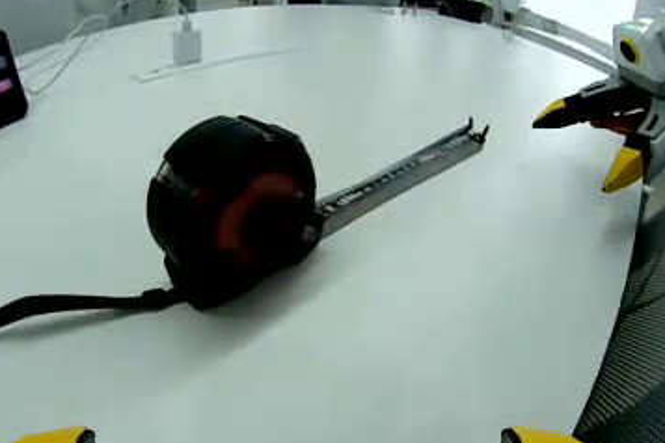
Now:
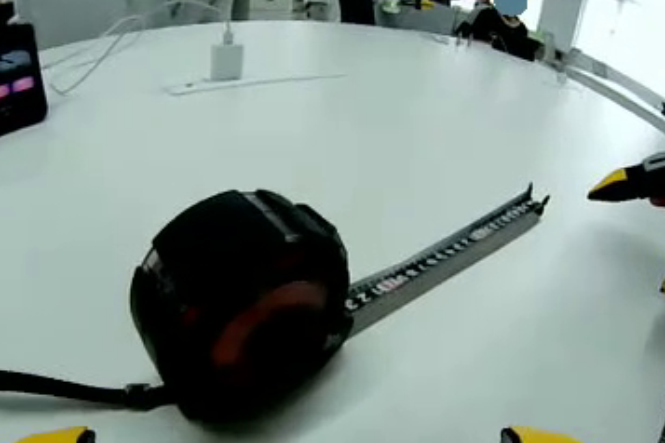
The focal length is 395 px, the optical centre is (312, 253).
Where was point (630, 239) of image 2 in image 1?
[573, 157]
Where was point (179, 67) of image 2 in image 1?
[144, 57]
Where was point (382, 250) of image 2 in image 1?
[343, 178]
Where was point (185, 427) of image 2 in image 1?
[194, 317]
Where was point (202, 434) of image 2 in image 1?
[208, 319]
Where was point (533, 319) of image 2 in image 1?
[481, 220]
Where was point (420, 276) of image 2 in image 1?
[375, 191]
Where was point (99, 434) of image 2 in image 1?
[122, 337]
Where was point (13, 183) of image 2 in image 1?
[10, 169]
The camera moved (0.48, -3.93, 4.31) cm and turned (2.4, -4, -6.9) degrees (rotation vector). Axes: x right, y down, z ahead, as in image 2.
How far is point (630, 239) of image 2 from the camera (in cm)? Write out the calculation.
In image 1: (573, 157)
Lens distortion: too large to triangulate
Depth ~ 32.6 cm
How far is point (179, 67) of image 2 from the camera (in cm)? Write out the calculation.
In image 1: (144, 57)
Lens distortion: too large to triangulate
Depth ~ 55.1 cm
